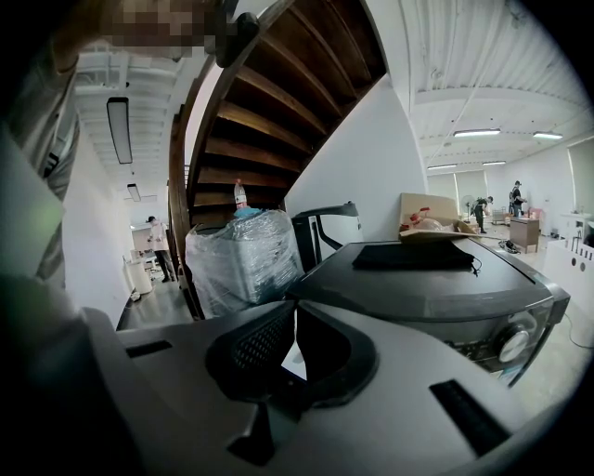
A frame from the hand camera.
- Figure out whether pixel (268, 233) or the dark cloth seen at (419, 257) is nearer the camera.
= dark cloth seen at (419, 257)
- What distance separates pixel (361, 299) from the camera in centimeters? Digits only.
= 24.7
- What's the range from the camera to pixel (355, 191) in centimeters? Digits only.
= 147.0
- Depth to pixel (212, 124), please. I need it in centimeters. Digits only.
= 67.7
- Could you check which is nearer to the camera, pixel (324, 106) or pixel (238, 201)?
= pixel (238, 201)
